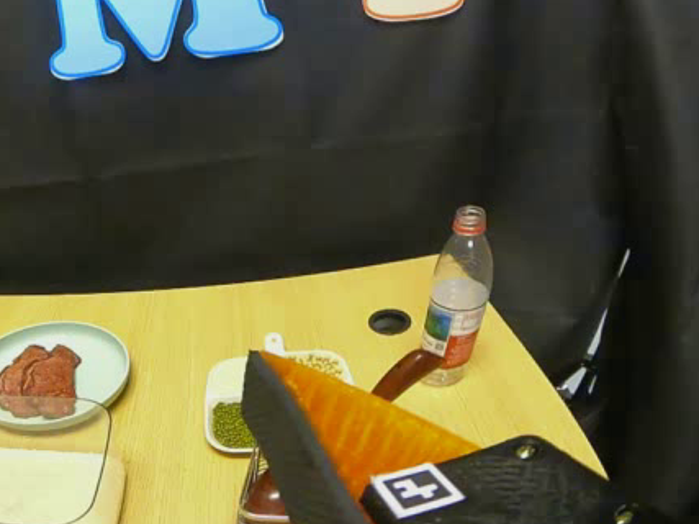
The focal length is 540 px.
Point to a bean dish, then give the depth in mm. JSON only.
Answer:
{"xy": [228, 415], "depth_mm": 525}

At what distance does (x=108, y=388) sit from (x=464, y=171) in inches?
26.62

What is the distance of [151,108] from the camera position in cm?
71.1

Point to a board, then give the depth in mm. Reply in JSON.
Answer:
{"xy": [33, 496], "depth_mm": 380}

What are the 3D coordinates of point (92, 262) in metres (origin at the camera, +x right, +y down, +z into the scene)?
(-0.420, 0.010, 0.804)

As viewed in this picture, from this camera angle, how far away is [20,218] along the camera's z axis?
2.387 ft

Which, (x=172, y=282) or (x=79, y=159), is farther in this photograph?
(x=172, y=282)

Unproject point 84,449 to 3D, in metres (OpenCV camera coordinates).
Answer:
(-0.225, 0.217, 0.440)

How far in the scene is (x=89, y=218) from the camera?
764 millimetres

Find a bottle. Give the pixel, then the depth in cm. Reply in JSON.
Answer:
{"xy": [457, 300], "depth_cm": 52.1}

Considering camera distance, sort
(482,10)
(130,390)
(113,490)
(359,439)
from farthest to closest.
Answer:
(482,10)
(130,390)
(113,490)
(359,439)

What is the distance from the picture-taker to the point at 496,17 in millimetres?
807

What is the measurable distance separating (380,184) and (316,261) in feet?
0.589

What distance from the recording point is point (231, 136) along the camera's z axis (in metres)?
0.770

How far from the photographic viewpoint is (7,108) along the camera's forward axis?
0.635 metres

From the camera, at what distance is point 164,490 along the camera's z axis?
441mm

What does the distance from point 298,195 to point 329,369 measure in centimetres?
36.7

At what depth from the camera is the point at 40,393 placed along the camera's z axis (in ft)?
1.667

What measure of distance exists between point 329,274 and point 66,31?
56.9 cm

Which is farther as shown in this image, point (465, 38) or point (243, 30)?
point (465, 38)
